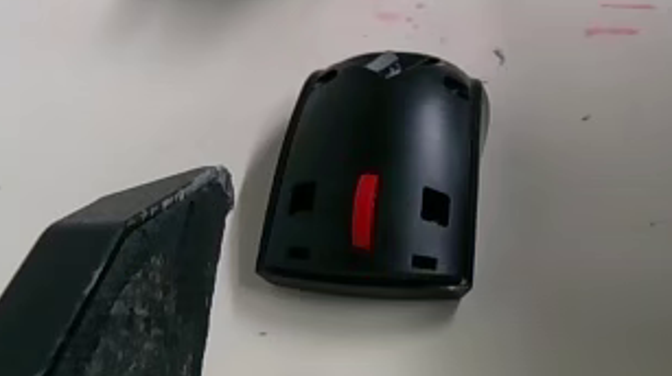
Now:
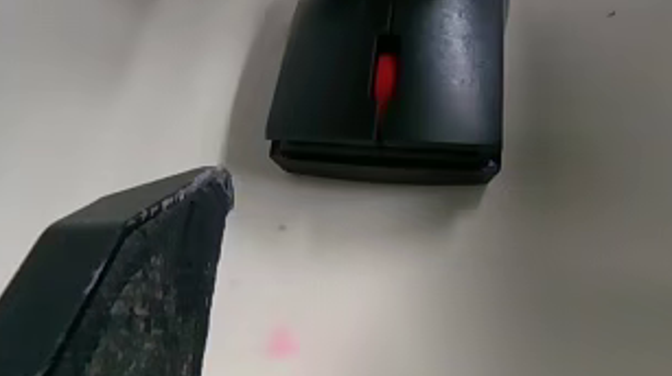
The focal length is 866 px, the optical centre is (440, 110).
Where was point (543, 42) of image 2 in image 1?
[519, 147]
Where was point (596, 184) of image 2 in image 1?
[560, 294]
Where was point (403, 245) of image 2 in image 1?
[376, 355]
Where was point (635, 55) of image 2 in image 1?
[606, 161]
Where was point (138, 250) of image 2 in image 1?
on the gripper
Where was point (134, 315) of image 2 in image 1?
on the gripper
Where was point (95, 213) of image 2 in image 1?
on the gripper
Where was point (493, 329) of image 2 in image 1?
out of view
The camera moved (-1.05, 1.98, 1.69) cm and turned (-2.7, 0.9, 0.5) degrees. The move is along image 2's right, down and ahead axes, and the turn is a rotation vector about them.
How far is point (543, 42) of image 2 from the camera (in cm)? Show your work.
Match in image 1: (519, 147)
Lens distortion: small
Corrected for the turn = (519, 147) rotated by (2.7, -0.9, -0.5) degrees = (505, 106)
Disparity in y = 106 - 42 = 64 px
Pixels from centre = 106 - 110 = -4 px
Depth = (focal length × move down - pixels from centre × move ahead) / disparity = (866 × 1.98 - (-4) × 1.69) / 64 = (1714.68 - (-6.76)) / 64 = 1721.44 / 64 = 26.9 cm
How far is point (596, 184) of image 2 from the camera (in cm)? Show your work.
Match in image 1: (560, 294)
Lens distortion: small
Corrected for the turn = (560, 294) rotated by (2.7, -0.9, -0.5) degrees = (547, 250)
Disparity in y = 250 - 184 = 66 px
Pixels from centre = 250 - 110 = 140 px
Depth = (focal length × move down - pixels from centre × move ahead) / disparity = (866 × 1.98 - 140 × 1.69) / 66 = (1714.68 - 236.6) / 66 = 1478.08 / 66 = 22.4 cm
